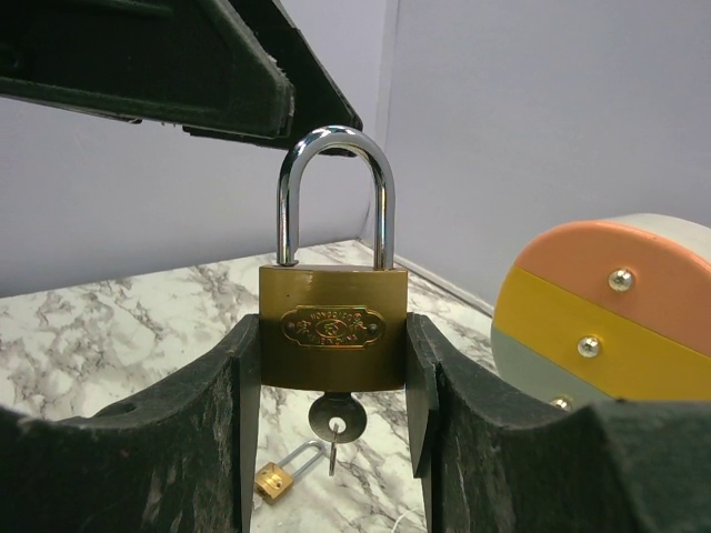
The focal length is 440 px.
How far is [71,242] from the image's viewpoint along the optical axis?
64.1 centimetres

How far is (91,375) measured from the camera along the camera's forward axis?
47.3cm

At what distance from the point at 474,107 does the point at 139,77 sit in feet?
2.396

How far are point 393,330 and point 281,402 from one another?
38.4 centimetres

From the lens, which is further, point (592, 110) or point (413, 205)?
point (413, 205)

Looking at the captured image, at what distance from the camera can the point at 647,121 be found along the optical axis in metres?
0.562

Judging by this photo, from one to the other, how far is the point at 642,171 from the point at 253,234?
0.637 metres

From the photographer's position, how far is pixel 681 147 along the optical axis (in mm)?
540

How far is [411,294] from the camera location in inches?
30.43

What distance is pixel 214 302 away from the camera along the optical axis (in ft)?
2.128

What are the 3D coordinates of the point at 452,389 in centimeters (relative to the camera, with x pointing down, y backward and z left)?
(2.3, -8.3, -1.8)

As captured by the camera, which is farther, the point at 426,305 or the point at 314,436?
the point at 426,305

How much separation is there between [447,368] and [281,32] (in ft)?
0.405

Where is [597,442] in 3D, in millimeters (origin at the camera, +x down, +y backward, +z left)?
(15, -37, -21)

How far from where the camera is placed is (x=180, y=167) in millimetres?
699

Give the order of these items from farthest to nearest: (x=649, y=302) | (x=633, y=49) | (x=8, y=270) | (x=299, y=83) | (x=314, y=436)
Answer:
(x=8, y=270) > (x=633, y=49) > (x=314, y=436) > (x=649, y=302) > (x=299, y=83)

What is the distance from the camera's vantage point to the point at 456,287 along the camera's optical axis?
831 millimetres

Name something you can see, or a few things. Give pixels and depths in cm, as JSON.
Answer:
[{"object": "brass padlock", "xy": [333, 328], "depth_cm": 13.5}, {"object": "key", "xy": [337, 420], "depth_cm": 14.9}]
